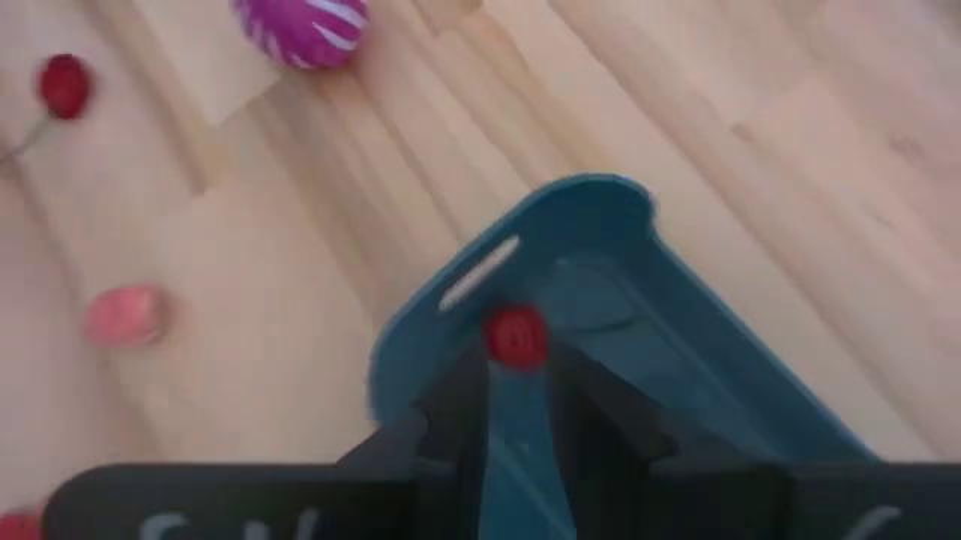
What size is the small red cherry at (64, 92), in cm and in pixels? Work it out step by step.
Physical span ≈ 3.2 cm
Edge pixels: (64, 54), (64, 119)
Span in pixels = 119 − 54 = 65 px
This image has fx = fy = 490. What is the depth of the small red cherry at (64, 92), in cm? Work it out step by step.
Depth = focal length × physical span / span in pixels = 490 × 3.2 / 65 = 24.1 cm
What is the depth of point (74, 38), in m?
0.254
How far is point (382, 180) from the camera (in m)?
0.215
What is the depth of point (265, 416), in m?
0.205
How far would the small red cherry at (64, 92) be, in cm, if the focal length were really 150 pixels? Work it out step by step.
Depth = focal length × physical span / span in pixels = 150 × 3.2 / 65 = 7.4 cm
